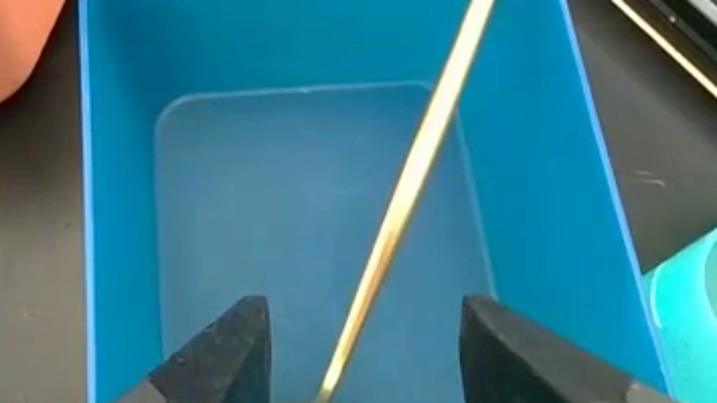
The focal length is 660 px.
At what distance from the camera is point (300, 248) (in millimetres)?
213

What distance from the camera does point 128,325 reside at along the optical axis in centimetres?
15.8

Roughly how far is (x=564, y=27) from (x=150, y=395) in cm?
15.0

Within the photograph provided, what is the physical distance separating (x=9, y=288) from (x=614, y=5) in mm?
246

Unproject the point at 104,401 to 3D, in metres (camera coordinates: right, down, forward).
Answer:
(-0.053, 0.042, 0.131)

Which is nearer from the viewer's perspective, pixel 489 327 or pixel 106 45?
pixel 489 327

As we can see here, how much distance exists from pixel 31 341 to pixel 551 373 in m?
0.168

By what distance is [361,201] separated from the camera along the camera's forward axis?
22.3 centimetres

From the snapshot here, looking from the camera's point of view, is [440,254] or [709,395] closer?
[709,395]

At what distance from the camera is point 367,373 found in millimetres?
202

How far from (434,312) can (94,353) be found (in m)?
0.115

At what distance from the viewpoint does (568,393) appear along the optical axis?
0.074 meters

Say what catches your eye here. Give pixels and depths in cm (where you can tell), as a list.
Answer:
- blue bin [122, 171]: 17.3 cm
- gold fork [393, 227]

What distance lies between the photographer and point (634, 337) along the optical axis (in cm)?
15.5

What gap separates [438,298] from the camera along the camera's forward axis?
0.215 metres

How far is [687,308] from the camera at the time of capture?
6.30 inches

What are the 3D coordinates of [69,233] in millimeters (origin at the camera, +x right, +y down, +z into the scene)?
(-93, 10, 204)
